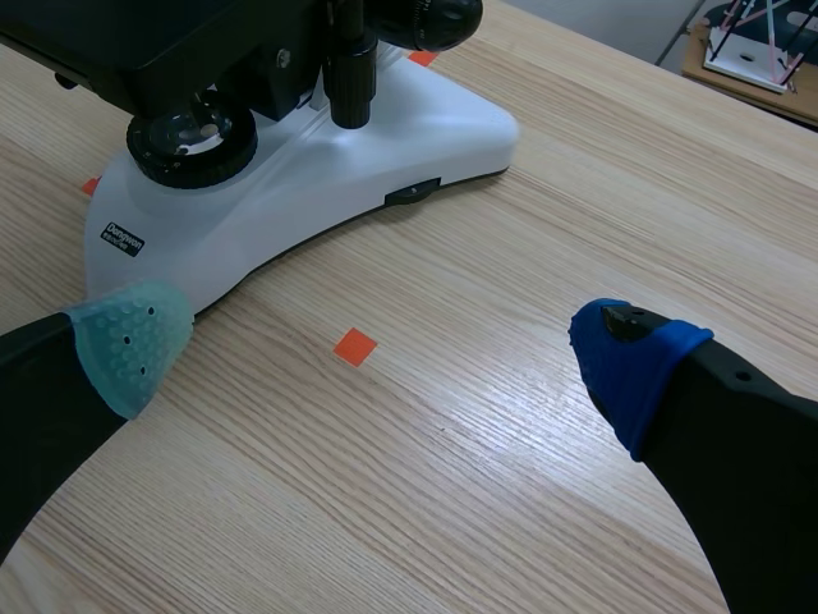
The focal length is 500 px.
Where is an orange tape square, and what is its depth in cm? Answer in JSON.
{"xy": [355, 346], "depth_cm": 30.1}
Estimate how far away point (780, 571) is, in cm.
6.8
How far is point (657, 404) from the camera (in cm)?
9.1
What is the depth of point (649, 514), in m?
0.268
